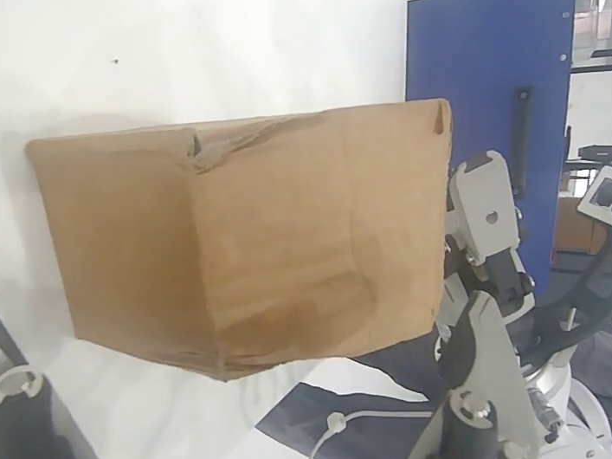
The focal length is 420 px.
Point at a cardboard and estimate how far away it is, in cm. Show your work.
Position in the image: (235, 248)
Endpoints: (237, 121), (262, 369)
Apparent size = √((262 − 237)² + (369 − 121)²) = 249 px
Physical size ≈ 7.1 cm
Depth = focal length × physical size ÷ apparent size = 420 × 7.1 ÷ 249 = 12.0 cm
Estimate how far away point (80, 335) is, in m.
0.169
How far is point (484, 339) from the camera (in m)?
0.104
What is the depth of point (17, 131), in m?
0.145
